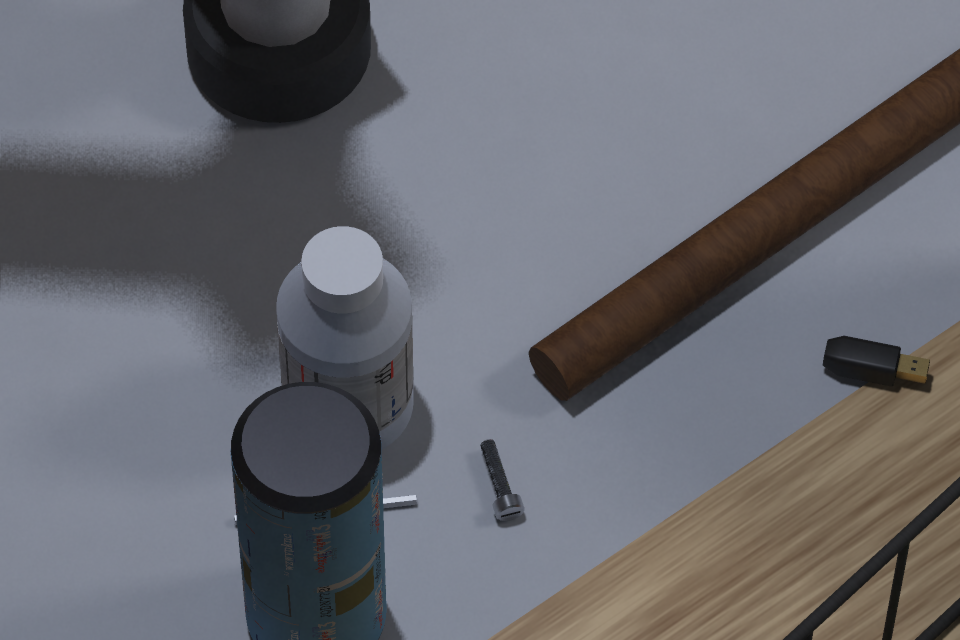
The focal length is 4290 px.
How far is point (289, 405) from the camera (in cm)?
151.3
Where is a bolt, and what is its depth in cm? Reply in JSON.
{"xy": [505, 500], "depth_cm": 163.4}
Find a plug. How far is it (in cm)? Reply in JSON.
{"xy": [872, 361], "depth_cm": 166.4}
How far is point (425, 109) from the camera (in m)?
1.741
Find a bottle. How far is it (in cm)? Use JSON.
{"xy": [350, 326], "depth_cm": 158.8}
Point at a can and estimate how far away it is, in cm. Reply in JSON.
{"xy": [310, 515], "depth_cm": 149.7}
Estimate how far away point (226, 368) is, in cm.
167.7
